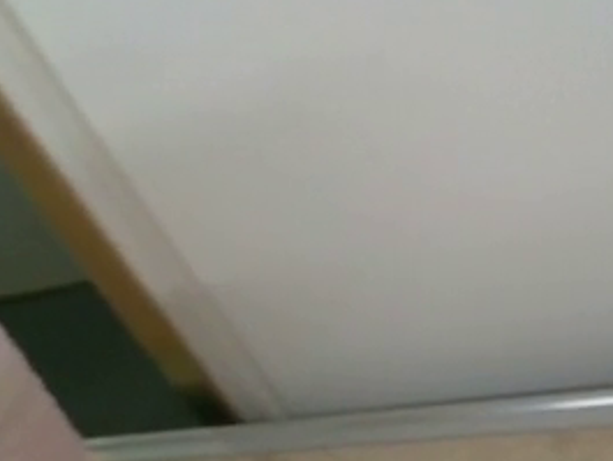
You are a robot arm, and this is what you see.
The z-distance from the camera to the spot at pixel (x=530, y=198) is 0.695 m.
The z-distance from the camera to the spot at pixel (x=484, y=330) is 0.795 m.
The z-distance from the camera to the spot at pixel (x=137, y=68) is 0.767 m.
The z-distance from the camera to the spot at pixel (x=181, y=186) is 0.832 m.
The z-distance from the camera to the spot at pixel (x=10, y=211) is 2.908 m.
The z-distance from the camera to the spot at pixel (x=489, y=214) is 0.719 m.
